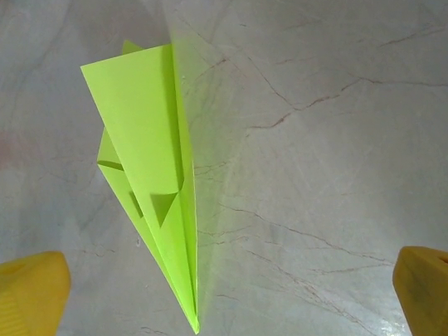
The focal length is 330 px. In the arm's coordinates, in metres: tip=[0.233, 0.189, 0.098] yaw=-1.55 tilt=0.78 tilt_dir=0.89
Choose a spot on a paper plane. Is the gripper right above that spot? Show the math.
Paper plane: at (149, 177)
Going straight down, the gripper lands at: (334, 216)
Offset right in the image ≈ -0.103 m
Offset up in the image ≈ 0.017 m
Image right, in the arm's axes = (cos(yaw), sin(yaw)) = (cos(-1.55), sin(-1.55)) = (0.021, -1.000)
Image up, in the arm's axes = (-sin(yaw), cos(yaw)) = (1.000, 0.021)
Move = offset right · image right + offset up · image up = -0.103 · (0.021, -1.000) + 0.017 · (1.000, 0.021) = (0.015, 0.103) m
New position = tip + move = (0.233, 0.189) + (0.015, 0.103) = (0.248, 0.292) m
Distance to move = √(0.015² + 0.103²) = 0.104 m
Lined up (within 0.02 m)? 0.104 ≥ 0.02, so no
